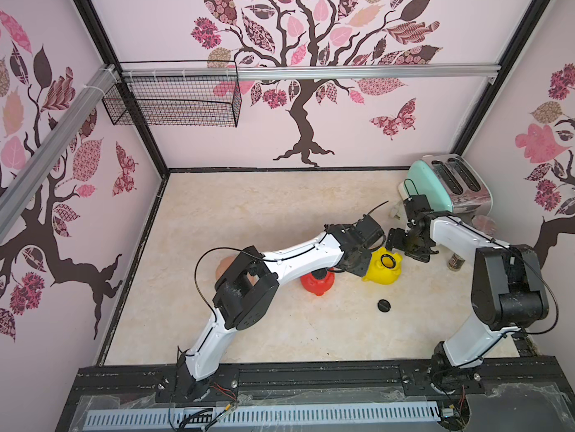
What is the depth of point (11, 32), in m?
0.60
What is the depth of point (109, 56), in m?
0.87
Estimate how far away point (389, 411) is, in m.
0.72
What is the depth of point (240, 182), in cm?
121.2
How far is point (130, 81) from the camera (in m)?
0.93
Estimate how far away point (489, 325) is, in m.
0.49
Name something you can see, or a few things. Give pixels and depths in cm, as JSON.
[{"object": "white slotted cable duct", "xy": [215, 416], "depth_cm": 70.3}, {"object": "black wire basket", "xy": [145, 94], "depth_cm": 96.7}]
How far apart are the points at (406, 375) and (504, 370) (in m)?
0.27
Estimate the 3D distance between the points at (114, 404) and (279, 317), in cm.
44.2
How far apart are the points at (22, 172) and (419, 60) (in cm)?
107.8
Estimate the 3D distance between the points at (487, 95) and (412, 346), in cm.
83.3
